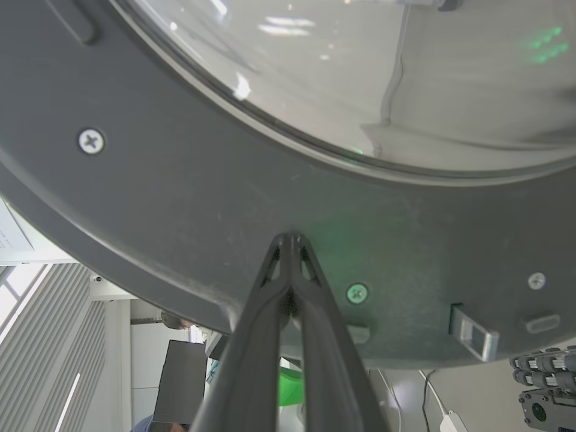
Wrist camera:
Camera distance of the surface at x=137, y=225 (metres)?

0.125

What is the direct line distance between the surface at x=241, y=231 and the surface at x=137, y=225 (metres)?

0.045

Depth reading at the surface at x=241, y=231 (metres)?

0.129

